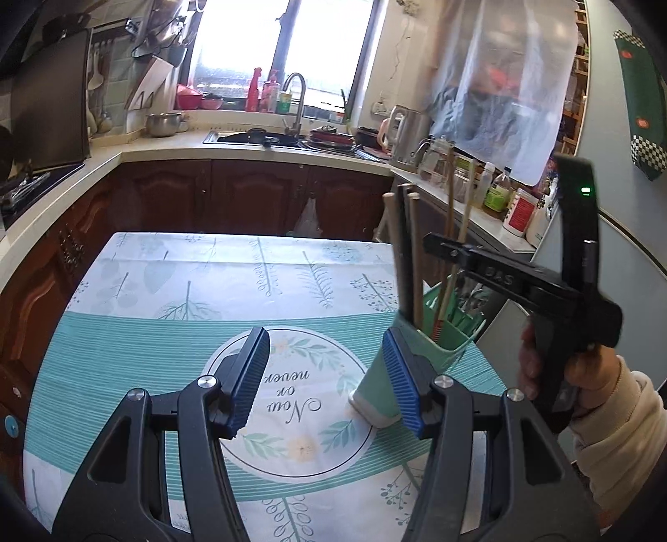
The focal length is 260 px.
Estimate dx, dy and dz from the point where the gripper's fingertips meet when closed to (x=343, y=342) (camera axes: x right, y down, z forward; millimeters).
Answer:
(20, 69, 195)

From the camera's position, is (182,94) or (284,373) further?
(182,94)

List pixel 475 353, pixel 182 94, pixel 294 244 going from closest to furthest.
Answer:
1. pixel 475 353
2. pixel 294 244
3. pixel 182 94

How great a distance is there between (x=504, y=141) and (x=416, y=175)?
1.446 feet

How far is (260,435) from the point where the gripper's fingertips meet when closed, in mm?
158

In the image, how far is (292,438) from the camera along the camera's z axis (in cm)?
20.1

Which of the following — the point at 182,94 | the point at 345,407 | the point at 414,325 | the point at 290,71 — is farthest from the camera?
the point at 290,71

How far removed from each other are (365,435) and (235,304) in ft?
0.778

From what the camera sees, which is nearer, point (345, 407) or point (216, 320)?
point (345, 407)

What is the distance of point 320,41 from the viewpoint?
3.707 feet

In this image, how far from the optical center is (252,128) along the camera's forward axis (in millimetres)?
1187

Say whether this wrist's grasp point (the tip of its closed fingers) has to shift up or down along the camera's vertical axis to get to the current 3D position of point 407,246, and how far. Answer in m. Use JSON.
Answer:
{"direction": "up", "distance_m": 0.045}

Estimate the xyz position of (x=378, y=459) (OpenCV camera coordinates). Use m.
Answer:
(0.049, 0.194, 0.194)

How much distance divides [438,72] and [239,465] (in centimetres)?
166.4

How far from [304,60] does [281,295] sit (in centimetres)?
149.6

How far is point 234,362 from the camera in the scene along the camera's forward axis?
0.091m

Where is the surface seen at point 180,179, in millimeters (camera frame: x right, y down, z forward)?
(-509, -287, 744)

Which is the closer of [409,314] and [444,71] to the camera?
[409,314]

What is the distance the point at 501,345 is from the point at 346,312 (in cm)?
53.9

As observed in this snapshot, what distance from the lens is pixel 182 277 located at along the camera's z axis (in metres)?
0.351

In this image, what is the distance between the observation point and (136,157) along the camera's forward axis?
627 mm

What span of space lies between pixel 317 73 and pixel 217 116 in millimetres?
659

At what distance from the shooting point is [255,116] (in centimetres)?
116.7

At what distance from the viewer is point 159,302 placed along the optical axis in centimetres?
29.7

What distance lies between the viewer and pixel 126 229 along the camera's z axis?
2.422ft

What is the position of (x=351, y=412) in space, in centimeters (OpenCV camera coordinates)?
(2.4, 16.0, 23.8)

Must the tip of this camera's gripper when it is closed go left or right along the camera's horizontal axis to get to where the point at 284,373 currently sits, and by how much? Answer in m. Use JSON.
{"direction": "left", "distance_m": 0.049}
